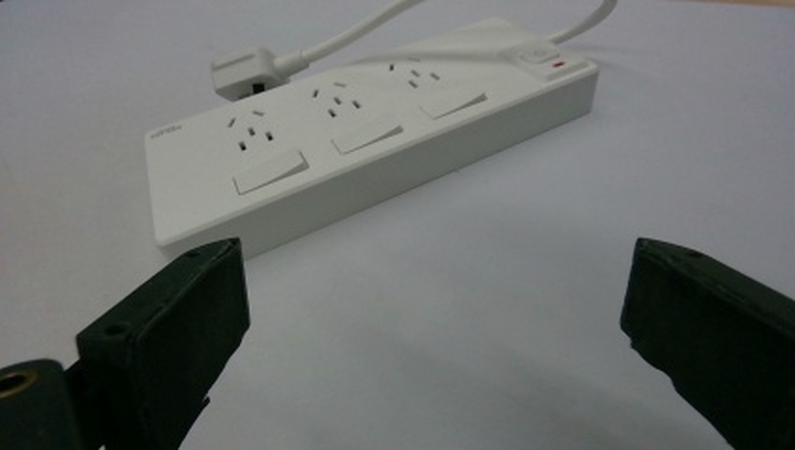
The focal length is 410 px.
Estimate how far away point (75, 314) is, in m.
0.158
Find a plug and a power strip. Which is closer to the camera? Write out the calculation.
Plug: at (250, 70), depth ≈ 21.6 cm
Power strip: at (269, 165), depth ≈ 16.8 cm
Comparison: 16.8 < 21.6
Answer: power strip
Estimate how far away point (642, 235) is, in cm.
15.6
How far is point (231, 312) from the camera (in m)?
0.084
